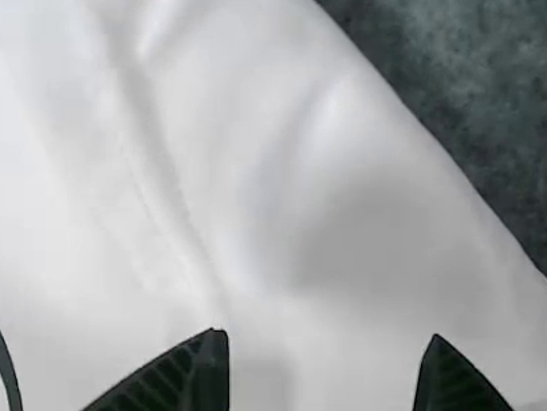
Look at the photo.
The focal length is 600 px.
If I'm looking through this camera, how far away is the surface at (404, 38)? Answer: 5.4 in.
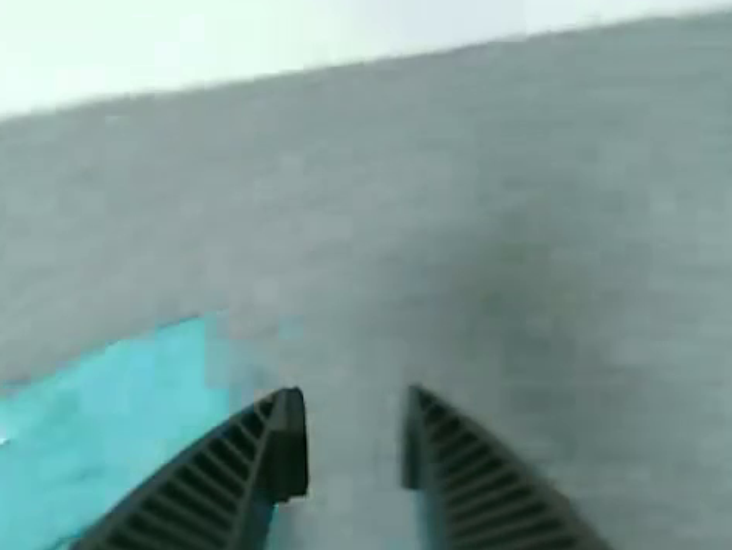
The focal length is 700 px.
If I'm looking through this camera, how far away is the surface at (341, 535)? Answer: 10.5 in.
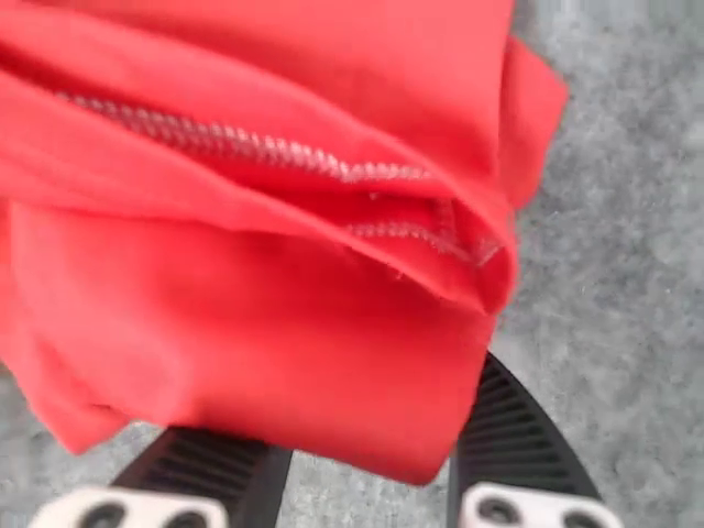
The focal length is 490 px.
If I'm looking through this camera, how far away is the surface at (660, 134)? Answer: 5.7 in.
